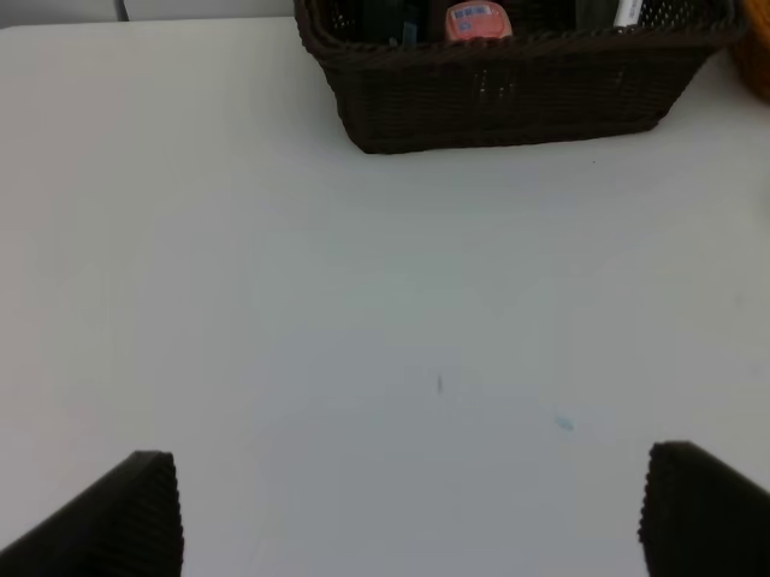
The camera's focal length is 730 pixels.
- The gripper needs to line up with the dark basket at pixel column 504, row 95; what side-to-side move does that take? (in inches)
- 2.1 in right
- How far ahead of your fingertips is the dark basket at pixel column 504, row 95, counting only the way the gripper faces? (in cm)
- roughly 25.8 cm
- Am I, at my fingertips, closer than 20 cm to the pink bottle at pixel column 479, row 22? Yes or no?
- no
